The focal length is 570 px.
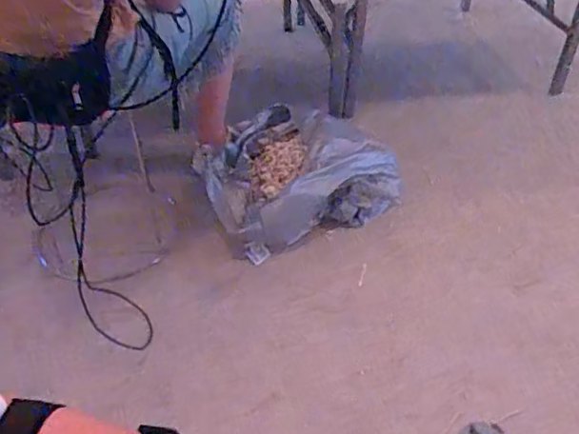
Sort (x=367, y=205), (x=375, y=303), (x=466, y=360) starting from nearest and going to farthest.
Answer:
(x=466, y=360), (x=375, y=303), (x=367, y=205)

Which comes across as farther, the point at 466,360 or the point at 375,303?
the point at 375,303

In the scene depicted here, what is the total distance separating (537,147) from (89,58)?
129.1cm

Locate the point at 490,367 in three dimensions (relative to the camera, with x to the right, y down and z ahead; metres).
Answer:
(0.404, 0.303, 1.141)

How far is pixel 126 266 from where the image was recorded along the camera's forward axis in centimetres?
133.0

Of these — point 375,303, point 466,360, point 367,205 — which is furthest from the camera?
point 367,205

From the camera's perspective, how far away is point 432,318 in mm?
1218

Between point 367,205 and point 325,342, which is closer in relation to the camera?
point 325,342

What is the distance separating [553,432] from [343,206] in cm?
65.9

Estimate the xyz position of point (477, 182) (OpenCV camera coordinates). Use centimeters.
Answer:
(51.6, -9.5, 155.8)

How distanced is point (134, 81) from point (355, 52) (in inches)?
35.93

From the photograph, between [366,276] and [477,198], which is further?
[477,198]

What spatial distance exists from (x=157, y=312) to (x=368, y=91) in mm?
1035

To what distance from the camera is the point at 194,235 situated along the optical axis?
1.397m

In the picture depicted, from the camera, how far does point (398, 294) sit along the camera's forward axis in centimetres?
127.0

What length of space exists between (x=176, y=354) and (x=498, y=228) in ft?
2.765

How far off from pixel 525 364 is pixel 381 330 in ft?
0.966

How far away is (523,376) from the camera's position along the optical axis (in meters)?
1.132

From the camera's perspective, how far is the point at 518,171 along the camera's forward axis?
158.6 cm

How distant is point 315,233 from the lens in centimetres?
140.4

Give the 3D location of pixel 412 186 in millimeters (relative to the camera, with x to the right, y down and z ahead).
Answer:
(337, -84, 1551)

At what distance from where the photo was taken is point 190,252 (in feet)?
4.490

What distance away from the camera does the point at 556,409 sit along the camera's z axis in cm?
108.9
